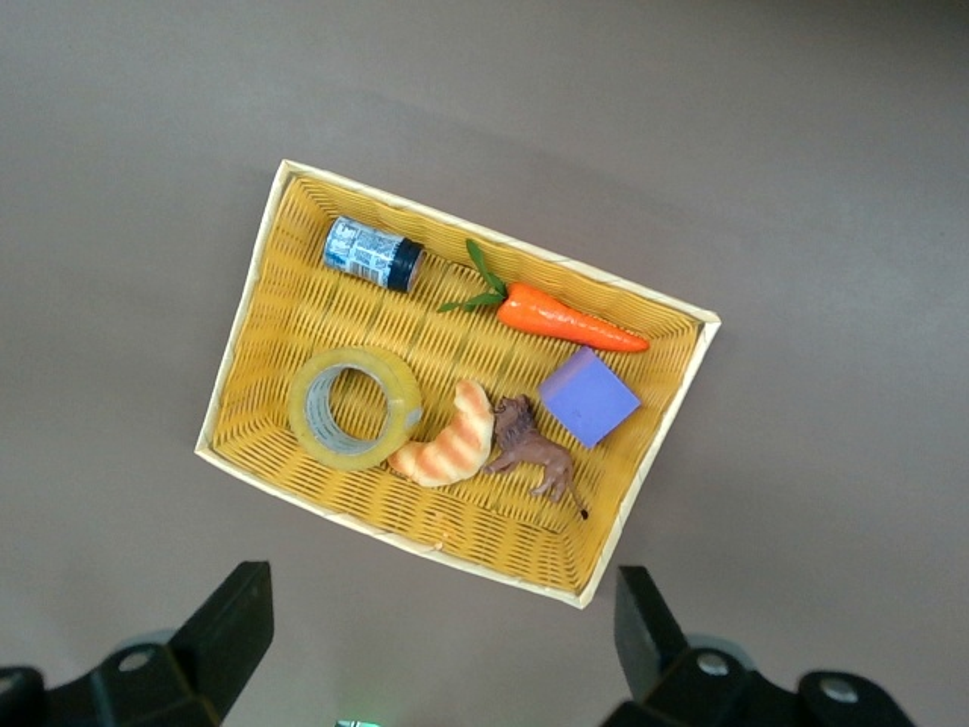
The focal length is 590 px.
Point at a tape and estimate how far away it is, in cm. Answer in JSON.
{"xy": [338, 450], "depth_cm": 53.0}
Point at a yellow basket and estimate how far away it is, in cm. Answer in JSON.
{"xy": [482, 526], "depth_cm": 56.9}
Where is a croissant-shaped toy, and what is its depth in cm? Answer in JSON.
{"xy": [439, 462], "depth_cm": 54.6}
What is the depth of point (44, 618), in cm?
63.4
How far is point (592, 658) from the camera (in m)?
0.614
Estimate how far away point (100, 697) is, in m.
0.096
